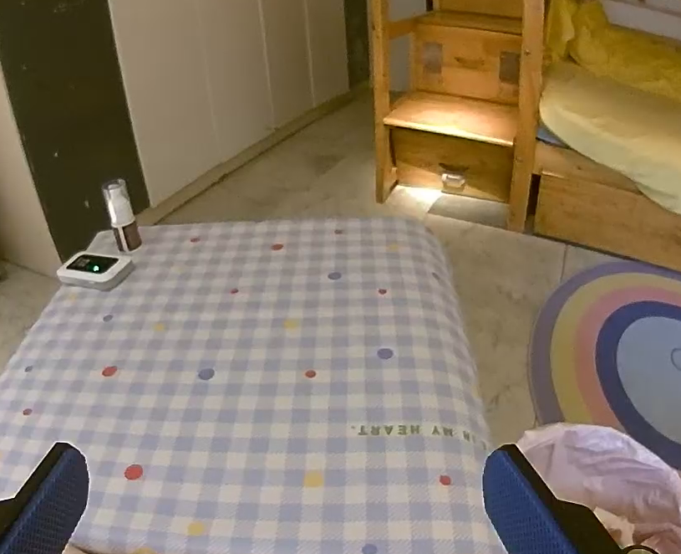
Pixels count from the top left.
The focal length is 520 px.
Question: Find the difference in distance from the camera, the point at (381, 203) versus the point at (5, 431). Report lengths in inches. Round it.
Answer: about 51 inches

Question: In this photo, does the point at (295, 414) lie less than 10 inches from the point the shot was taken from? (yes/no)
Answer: no

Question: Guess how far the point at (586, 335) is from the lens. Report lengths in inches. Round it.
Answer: about 43 inches

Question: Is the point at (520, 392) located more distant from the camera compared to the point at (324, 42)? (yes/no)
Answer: no

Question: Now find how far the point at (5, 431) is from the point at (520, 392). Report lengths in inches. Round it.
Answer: about 35 inches

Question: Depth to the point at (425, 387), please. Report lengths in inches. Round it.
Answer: about 17 inches

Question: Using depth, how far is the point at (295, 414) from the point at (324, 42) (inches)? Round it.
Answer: about 90 inches

